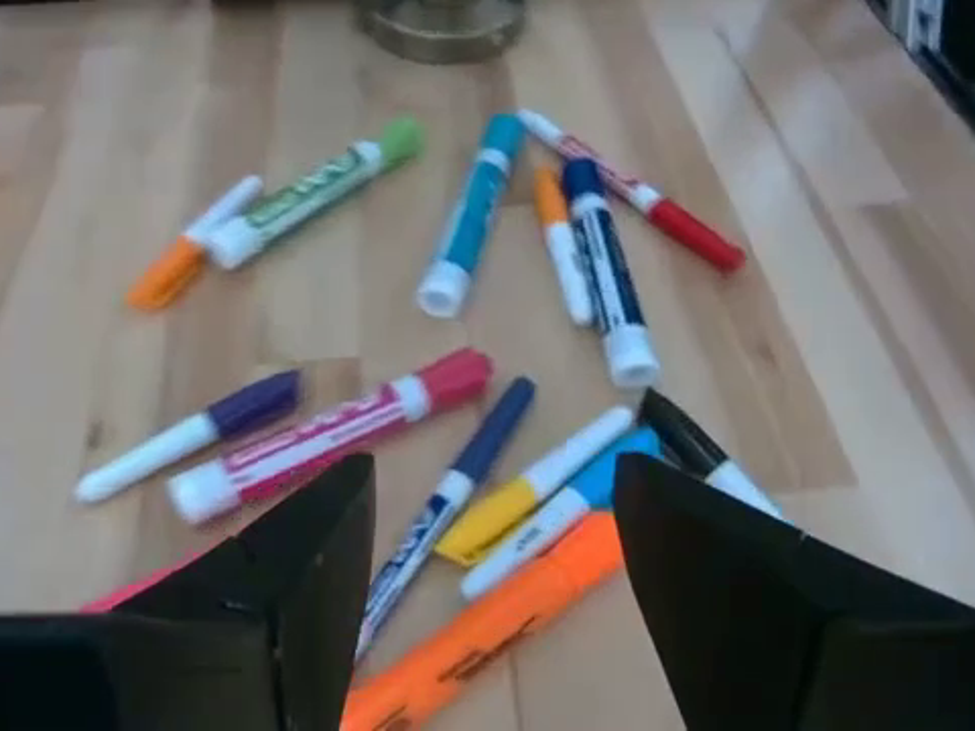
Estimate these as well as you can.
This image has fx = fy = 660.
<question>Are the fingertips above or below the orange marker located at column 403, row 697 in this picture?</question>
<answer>above</answer>
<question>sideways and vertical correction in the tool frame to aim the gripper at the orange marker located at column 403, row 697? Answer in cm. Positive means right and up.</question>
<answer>(-2.1, -9.5)</answer>
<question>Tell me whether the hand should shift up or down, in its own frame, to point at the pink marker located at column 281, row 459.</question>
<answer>down</answer>
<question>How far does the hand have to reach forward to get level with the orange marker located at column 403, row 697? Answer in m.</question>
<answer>0.046</answer>
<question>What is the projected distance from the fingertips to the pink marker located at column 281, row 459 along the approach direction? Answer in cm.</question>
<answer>10.8</answer>
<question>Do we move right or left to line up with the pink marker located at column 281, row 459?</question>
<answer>left</answer>
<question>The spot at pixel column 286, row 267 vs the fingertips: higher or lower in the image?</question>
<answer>higher</answer>
